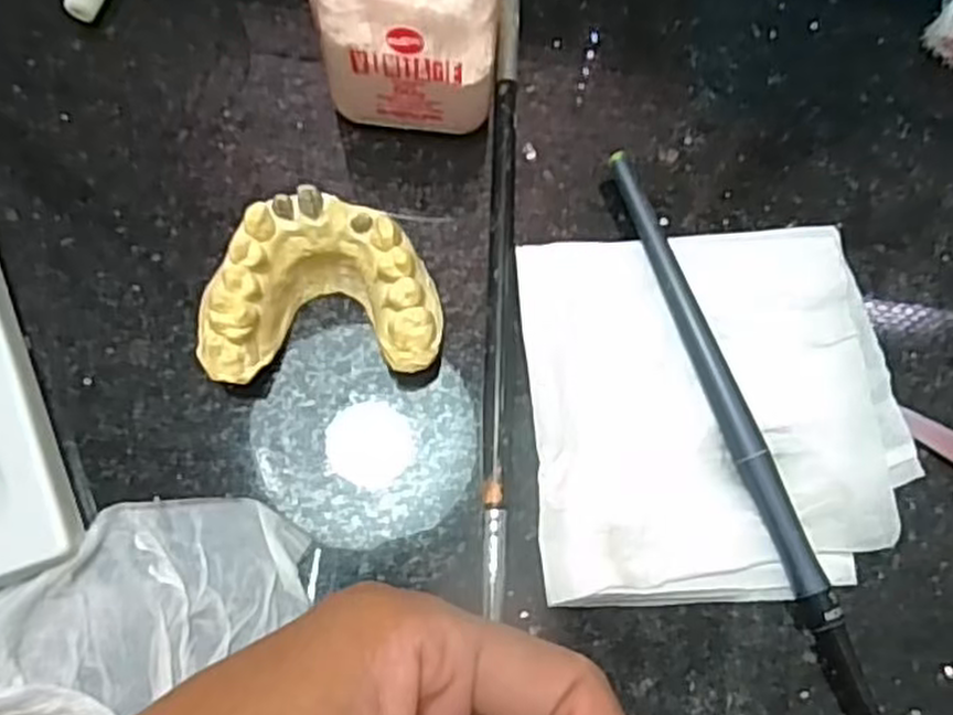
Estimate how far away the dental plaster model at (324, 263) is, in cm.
19.4
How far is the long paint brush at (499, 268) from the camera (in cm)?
20.8
